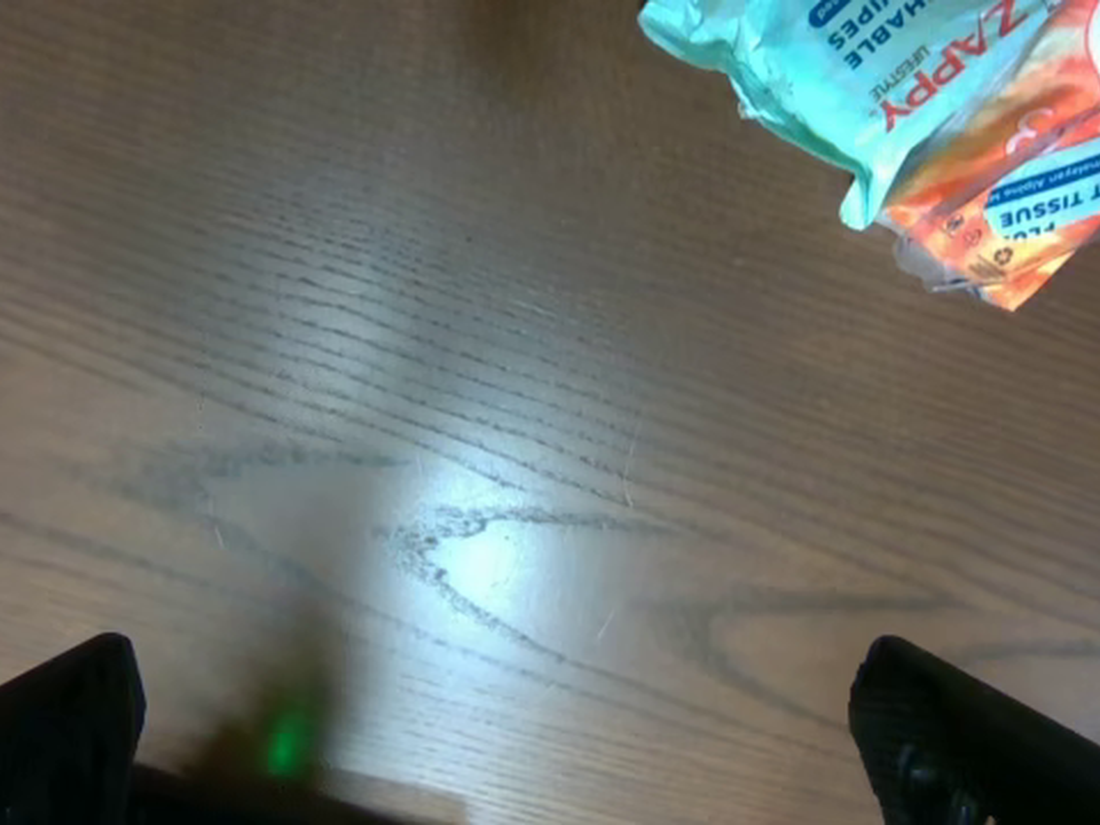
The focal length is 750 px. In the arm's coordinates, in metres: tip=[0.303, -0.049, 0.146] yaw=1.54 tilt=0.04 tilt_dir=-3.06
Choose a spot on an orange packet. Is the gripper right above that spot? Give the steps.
Orange packet: at (1009, 195)
Where the gripper would land: (497, 318)
Offset right in the image ≈ 0.132 m
Offset up in the image ≈ 0.045 m
Image right, in the arm's axes = (cos(yaw), sin(yaw)) = (cos(1.54), sin(1.54)) = (0.031, 1.000)
Image up, in the arm's axes = (-sin(yaw), cos(yaw)) = (-1.000, 0.031)
Move = offset right · image right + offset up · image up = 0.132 · (0.031, 1.000) + 0.045 · (-1.000, 0.031) = (-0.041, 0.133) m
New position = tip + move = (0.303, -0.049) + (-0.041, 0.133) = (0.262, 0.084) m
Distance to move = √((-0.041)² + 0.133²) = 0.139 m
Lined up (within 0.02 m)? 0.139 ≥ 0.02, so no
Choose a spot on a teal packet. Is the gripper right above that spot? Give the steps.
Teal packet: at (858, 72)
Where the gripper would land: (497, 318)
Offset right in the image ≈ 0.084 m
Offset up in the image ≈ 0.074 m
Image right, in the arm's axes = (cos(yaw), sin(yaw)) = (cos(1.54), sin(1.54)) = (0.031, 1.000)
Image up, in the arm's axes = (-sin(yaw), cos(yaw)) = (-1.000, 0.031)
Move = offset right · image right + offset up · image up = 0.084 · (0.031, 1.000) + 0.074 · (-1.000, 0.031) = (-0.071, 0.086) m
New position = tip + move = (0.303, -0.049) + (-0.071, 0.086) = (0.232, 0.037) m
Distance to move = √((-0.071)² + 0.086²) = 0.112 m
Lined up (within 0.02 m)? 0.112 ≥ 0.02, so no
